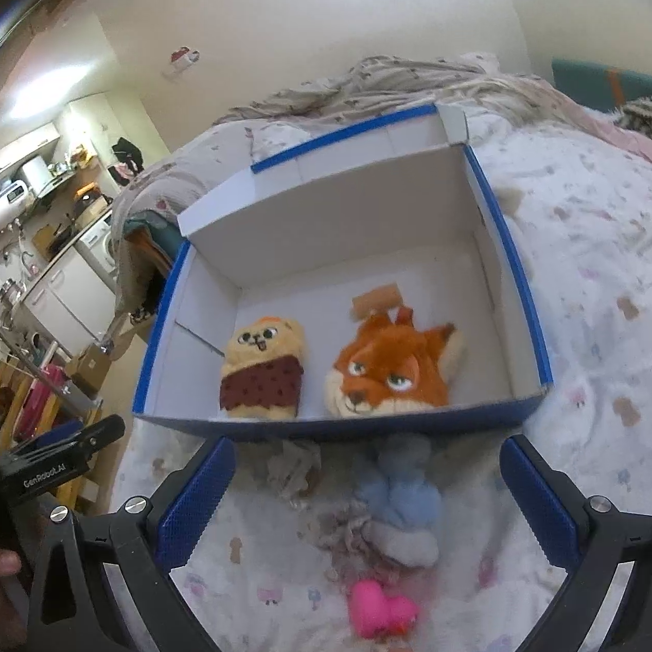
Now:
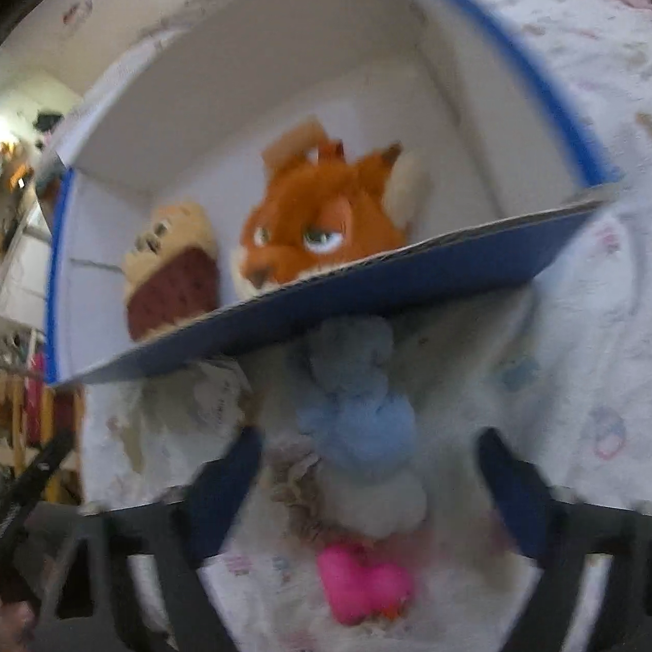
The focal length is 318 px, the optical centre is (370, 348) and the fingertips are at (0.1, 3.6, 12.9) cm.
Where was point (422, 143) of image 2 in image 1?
[467, 323]
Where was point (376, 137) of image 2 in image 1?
[438, 310]
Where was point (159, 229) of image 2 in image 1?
[266, 333]
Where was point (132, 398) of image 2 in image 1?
[191, 450]
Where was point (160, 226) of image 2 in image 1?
[268, 331]
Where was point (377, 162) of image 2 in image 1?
[438, 337]
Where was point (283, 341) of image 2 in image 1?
[356, 441]
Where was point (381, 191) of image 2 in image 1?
[438, 357]
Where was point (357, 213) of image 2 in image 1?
[423, 370]
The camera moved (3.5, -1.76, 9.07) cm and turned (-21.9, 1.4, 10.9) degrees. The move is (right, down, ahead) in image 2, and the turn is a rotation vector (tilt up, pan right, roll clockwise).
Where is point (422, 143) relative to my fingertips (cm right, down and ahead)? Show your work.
Match in image 1: (467, 323)
Lens distortion: too large to triangulate
Estimated depth ~ 17.0 cm
Right of the camera ~ 3.3 cm
Down from the camera ~ -13.0 cm
From the fingertips = (right, down, depth) - fingertips = (3.3, -13.0, 17.0) - (0.1, 3.6, 12.9) = (3.2, -16.6, 4.1) cm
Between the fingers? no
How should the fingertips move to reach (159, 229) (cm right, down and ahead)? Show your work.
Match in image 1: (266, 333)
Lens distortion: too large to triangulate
Estimated depth ~ 18.4 cm
Right of the camera ~ -15.6 cm
Down from the camera ~ -8.8 cm
From the fingertips = (right, down, depth) - fingertips = (-15.6, -8.8, 18.4) - (0.1, 3.6, 12.9) = (-15.7, -12.4, 5.5) cm
Between the fingers? no
